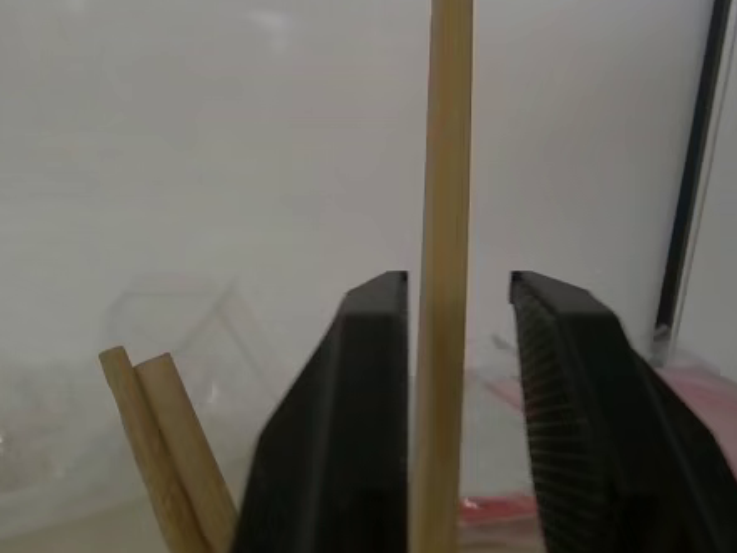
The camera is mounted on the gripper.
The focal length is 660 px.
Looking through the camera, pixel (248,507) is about 6.5 cm away.
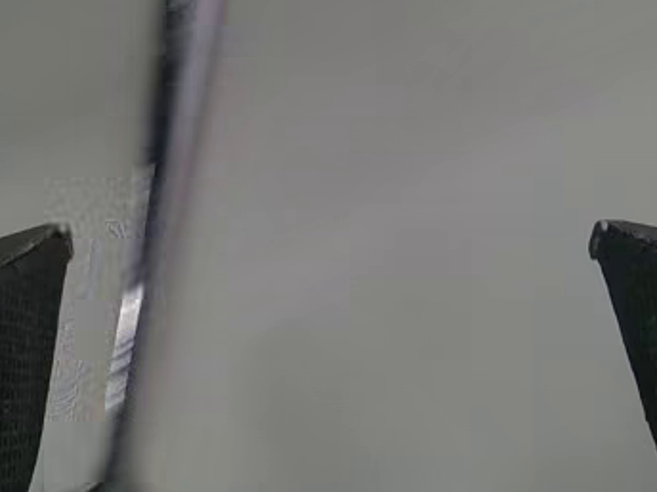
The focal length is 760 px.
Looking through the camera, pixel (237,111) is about 15.6 cm away.
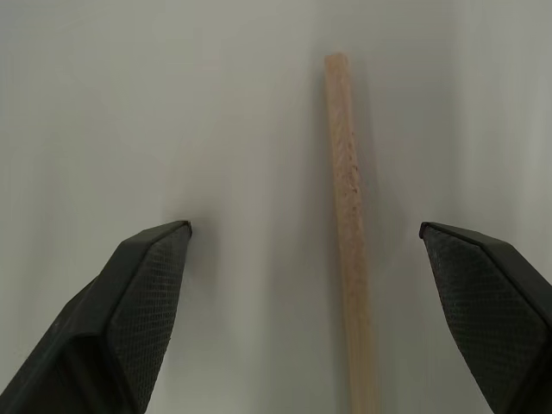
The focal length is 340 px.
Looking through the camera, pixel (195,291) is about 10.1 cm away.
